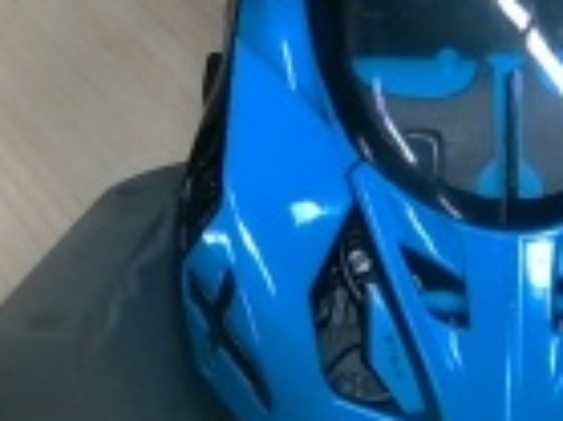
> What's the depth to the spot at pixel 439,248?
Options: 8.4 cm | 4.0 cm
8.4 cm
> What's the depth to the spot at pixel 419,70?
Options: 4.6 cm | 9.4 cm | 39.0 cm | 19.1 cm
9.4 cm
> What's the depth to the spot at pixel 411,224?
Options: 3.4 cm | 8.6 cm | 2.1 cm | 5.4 cm
8.6 cm
> What's the depth to the spot at pixel 200,200?
Options: 8.1 cm | 5.6 cm
8.1 cm
